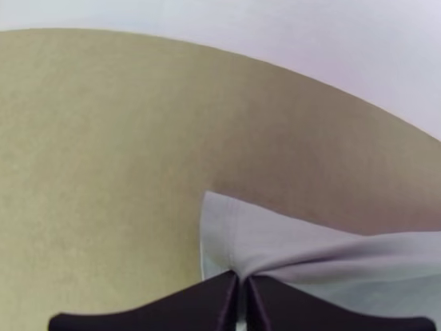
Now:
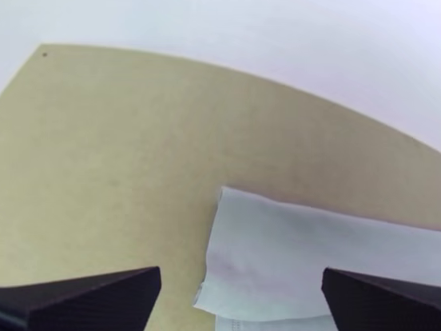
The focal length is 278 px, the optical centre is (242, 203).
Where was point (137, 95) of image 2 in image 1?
[91, 98]
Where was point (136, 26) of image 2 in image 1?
out of view
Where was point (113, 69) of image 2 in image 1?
[62, 61]
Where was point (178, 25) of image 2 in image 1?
out of view
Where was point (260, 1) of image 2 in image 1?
out of view
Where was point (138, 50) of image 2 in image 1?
[98, 30]
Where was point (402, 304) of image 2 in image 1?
on the gripper
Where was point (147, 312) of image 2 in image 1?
on the gripper
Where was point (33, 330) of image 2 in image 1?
on the gripper
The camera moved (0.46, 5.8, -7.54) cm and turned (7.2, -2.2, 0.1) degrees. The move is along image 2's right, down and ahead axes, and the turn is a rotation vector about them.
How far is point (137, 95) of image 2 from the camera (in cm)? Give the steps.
In image 1: (91, 98)
Lens distortion: too large to triangulate
Depth ≈ 26.3 cm
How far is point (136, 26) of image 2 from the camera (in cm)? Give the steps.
In image 1: out of view, so can't triangulate
Depth ≈ 26.7 cm
